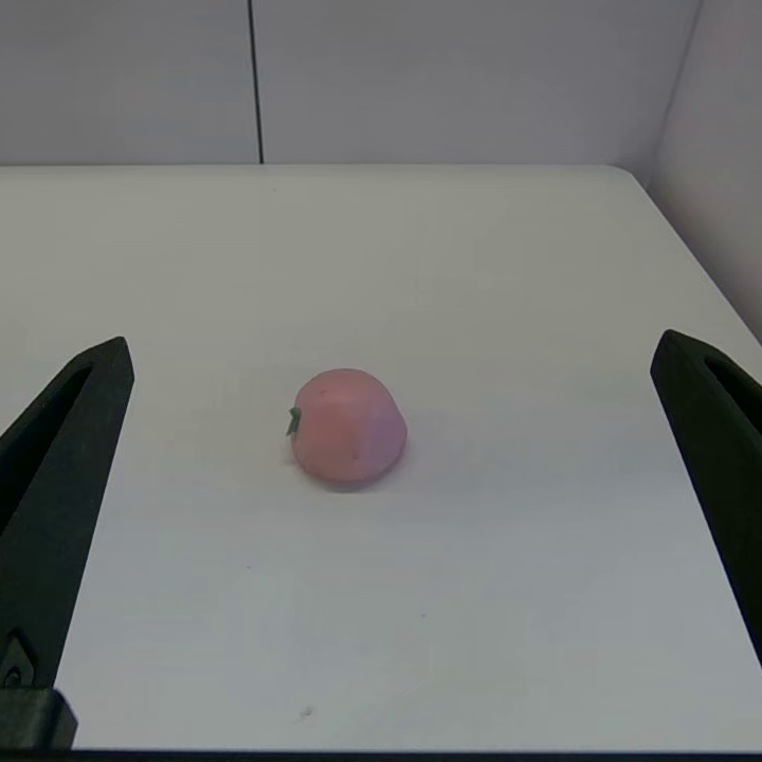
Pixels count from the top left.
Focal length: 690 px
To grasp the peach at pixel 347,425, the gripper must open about 0.061 m.
